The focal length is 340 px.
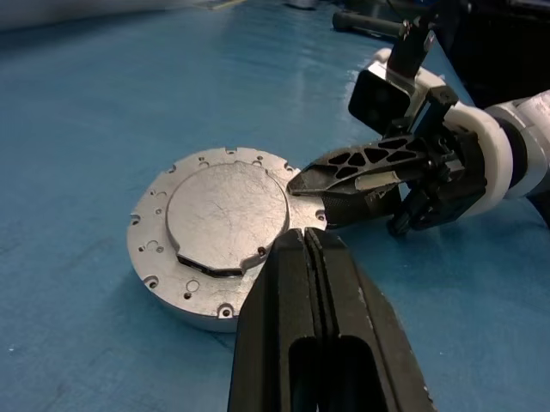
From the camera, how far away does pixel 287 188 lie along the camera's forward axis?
174 mm

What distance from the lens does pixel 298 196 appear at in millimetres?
172

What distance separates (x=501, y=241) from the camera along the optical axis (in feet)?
0.82

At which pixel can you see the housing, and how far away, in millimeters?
[177,296], 143 millimeters

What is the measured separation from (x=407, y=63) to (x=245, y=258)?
16.5 centimetres

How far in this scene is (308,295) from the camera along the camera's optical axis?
0.221 feet

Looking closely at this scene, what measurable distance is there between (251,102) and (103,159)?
19.7cm

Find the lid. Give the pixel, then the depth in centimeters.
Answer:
(224,215), 15.9 centimeters

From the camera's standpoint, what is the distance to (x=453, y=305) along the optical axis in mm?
197

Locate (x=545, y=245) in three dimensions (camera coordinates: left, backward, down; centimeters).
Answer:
(-20.6, -25.4, 2.7)

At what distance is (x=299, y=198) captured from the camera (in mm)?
171

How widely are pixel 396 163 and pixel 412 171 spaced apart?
0.048 ft

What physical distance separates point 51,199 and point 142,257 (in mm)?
123

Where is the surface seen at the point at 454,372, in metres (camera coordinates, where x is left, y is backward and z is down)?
(-0.088, -0.164, 0.080)

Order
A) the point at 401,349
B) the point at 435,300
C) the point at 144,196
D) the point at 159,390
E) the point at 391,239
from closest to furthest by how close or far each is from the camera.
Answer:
the point at 401,349, the point at 159,390, the point at 144,196, the point at 435,300, the point at 391,239

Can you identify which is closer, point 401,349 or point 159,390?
point 401,349

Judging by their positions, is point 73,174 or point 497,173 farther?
point 73,174

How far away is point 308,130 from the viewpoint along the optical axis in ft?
1.20

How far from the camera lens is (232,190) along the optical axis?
168 millimetres
